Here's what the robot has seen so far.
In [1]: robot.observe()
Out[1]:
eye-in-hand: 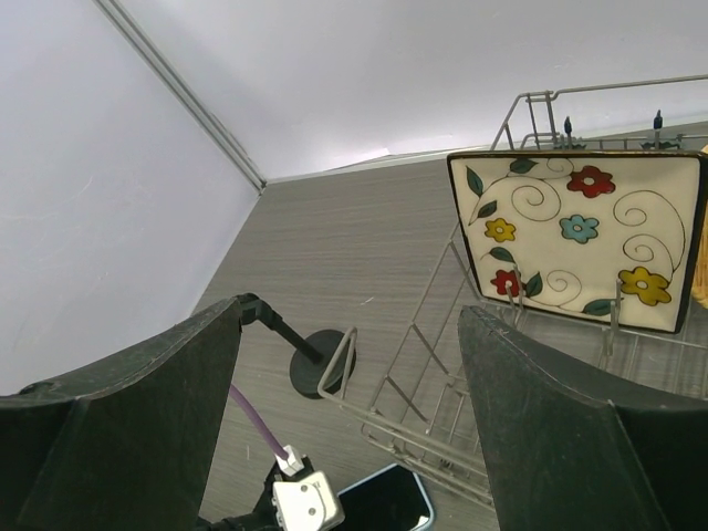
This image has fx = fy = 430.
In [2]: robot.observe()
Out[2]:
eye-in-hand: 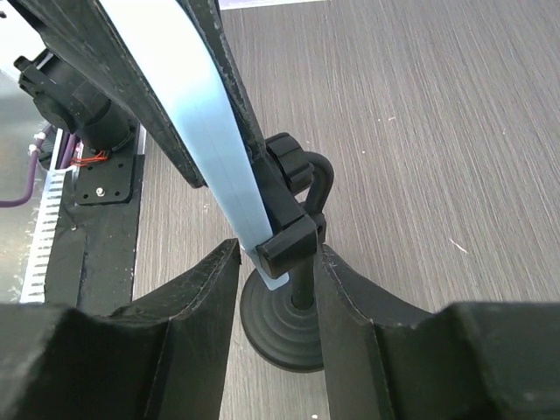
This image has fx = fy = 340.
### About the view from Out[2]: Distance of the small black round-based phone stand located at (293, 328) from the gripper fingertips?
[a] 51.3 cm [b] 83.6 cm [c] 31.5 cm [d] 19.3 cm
d

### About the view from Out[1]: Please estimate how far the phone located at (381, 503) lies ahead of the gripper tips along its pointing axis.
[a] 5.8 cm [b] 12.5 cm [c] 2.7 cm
c

